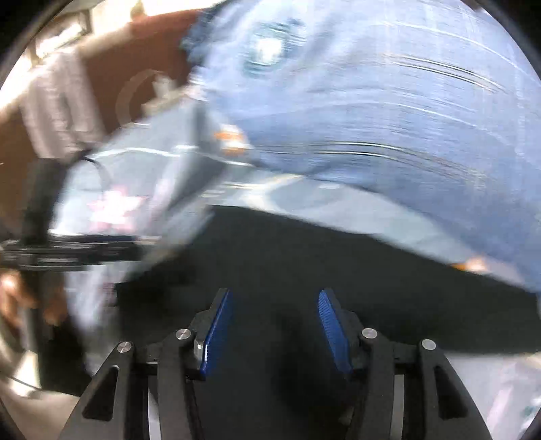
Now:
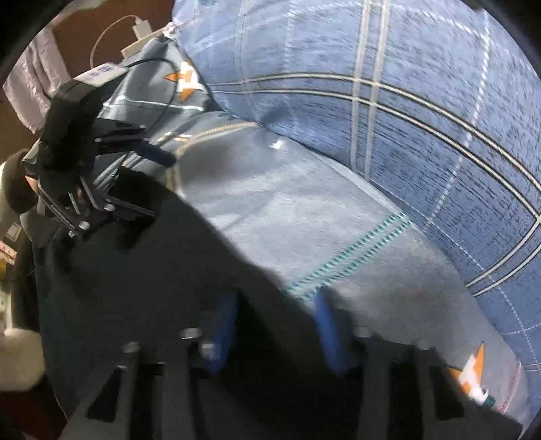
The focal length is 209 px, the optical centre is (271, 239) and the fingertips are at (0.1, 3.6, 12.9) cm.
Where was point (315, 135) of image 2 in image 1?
[361, 179]
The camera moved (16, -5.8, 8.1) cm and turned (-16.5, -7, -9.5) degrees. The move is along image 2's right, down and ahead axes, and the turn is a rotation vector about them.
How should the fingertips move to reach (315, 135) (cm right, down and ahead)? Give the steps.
Match in image 1: (361, 179)
Lens distortion: too large to triangulate
Depth ~ 18.0 cm
Right of the camera ~ 4.2 cm
Down from the camera ~ -9.9 cm
From the fingertips = (right, down, depth) - fingertips = (4.2, -9.9, 18.0) - (0.1, 3.6, 12.9) = (4.1, -13.5, 5.1) cm
Is that point where the fingertips would close? no
